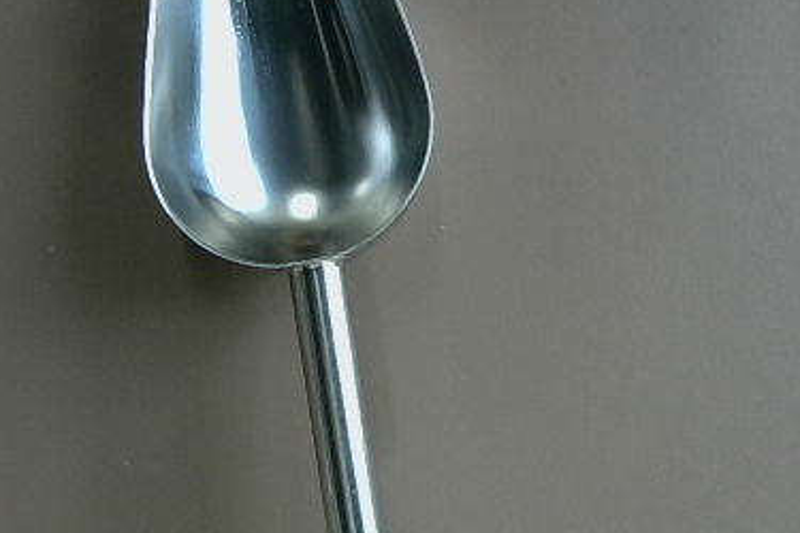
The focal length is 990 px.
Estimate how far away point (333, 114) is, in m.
0.339
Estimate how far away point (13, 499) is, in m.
0.372
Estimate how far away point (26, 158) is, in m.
0.369
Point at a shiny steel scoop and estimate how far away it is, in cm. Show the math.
Location: (286, 114)
Opposite edges: (171, 216), (397, 216)
Size in the image = 397 - 171 = 226 px
Physical size: about 7.5 cm
Distance from the camera = focal length * physical size / size in the image = 990 * 7.5 / 226 = 32.9 cm
